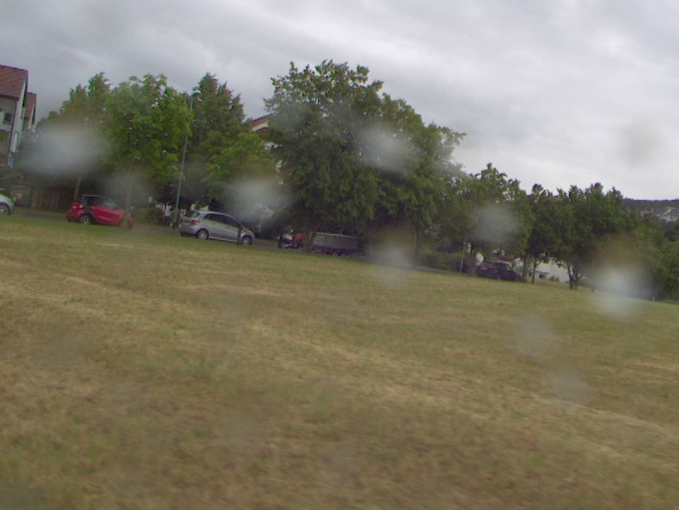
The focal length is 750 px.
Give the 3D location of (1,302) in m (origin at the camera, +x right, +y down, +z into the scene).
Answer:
(-3.68, 0.48, 8.87)

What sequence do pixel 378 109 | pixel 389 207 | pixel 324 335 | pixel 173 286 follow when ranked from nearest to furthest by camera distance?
pixel 324 335 < pixel 173 286 < pixel 389 207 < pixel 378 109

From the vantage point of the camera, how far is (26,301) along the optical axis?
9.20 metres

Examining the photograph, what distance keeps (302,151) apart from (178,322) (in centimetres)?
3187

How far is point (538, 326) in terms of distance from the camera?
15.6 meters

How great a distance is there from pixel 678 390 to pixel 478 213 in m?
38.2

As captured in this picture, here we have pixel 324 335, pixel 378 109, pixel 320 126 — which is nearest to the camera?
pixel 324 335

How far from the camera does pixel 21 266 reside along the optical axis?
1313 cm

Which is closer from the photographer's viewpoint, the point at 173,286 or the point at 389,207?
the point at 173,286

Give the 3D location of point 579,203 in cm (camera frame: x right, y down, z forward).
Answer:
(1929, -395, 5864)

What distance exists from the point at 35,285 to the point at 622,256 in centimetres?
5382

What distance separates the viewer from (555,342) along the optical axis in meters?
13.2

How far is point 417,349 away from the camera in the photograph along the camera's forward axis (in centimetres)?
944

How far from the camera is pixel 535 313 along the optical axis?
1949 cm

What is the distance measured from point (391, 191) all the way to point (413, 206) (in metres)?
1.53

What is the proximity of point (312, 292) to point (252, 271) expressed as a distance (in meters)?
4.36

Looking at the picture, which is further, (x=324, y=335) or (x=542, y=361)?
(x=542, y=361)

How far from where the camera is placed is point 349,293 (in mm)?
17484

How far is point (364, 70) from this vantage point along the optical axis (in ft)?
142

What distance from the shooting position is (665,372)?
1090cm

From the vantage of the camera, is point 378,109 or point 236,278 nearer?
point 236,278

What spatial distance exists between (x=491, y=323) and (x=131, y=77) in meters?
25.3

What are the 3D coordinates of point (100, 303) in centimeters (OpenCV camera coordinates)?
(-290, 56, 975)
